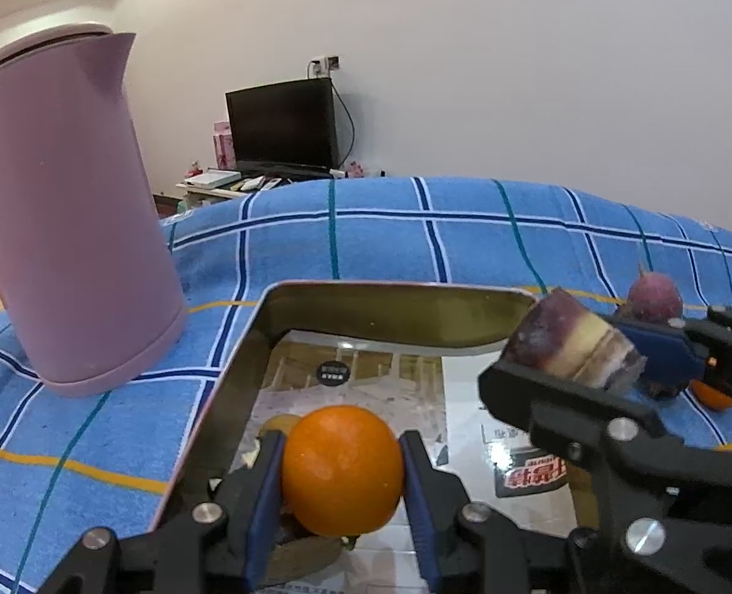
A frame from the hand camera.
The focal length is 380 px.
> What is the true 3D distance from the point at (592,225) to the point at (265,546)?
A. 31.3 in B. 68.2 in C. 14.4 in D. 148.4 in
C
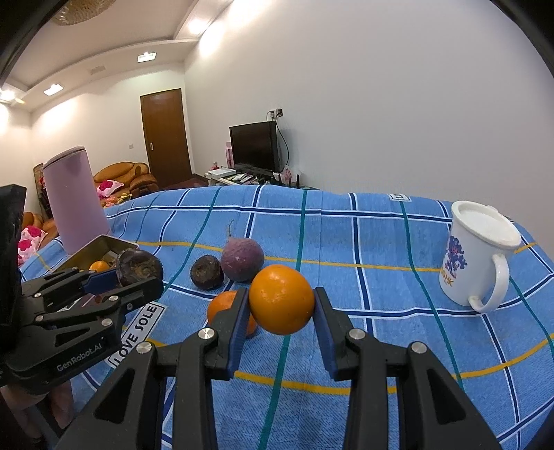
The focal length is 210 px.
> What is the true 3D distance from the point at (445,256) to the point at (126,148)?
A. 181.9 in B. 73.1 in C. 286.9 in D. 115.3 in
A
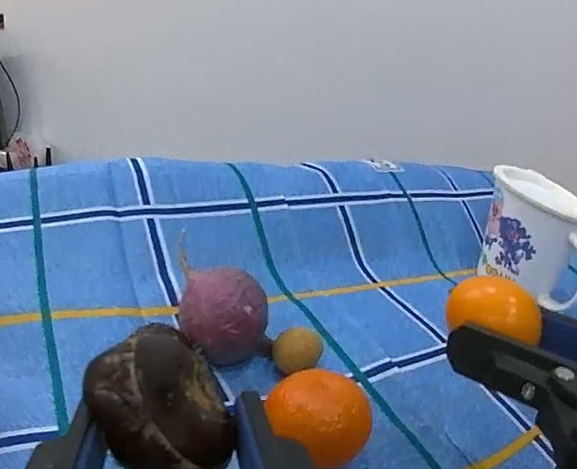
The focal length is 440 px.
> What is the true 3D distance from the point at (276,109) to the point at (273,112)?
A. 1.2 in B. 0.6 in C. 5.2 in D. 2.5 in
B
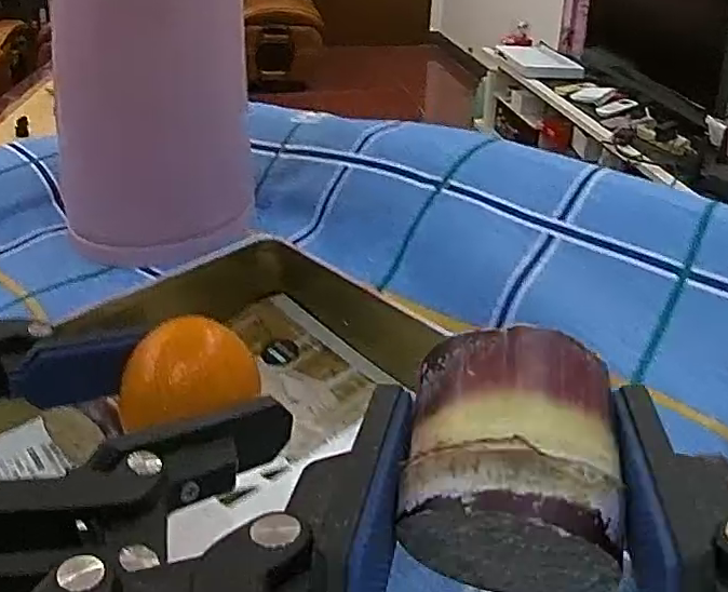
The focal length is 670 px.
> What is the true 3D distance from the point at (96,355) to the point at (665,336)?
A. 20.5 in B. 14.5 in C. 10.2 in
C
